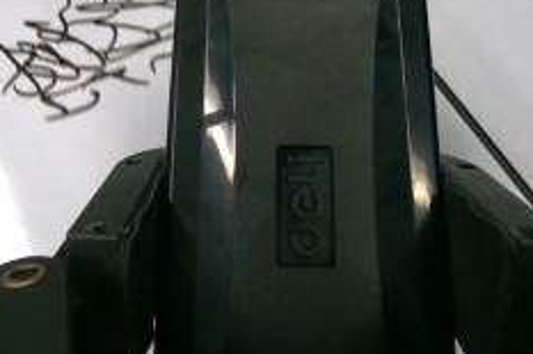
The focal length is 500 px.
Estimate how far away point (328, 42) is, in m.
0.081
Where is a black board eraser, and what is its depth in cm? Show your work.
Location: (296, 158)
Endpoints: (168, 163), (435, 163)
Span in pixels = 435 − 168 = 267 px
True span ≈ 4.2 cm
Distance = focal length × true span / span in pixels = 500 × 4.2 / 267 = 7.9 cm
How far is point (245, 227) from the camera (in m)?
0.075
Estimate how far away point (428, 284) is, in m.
0.073
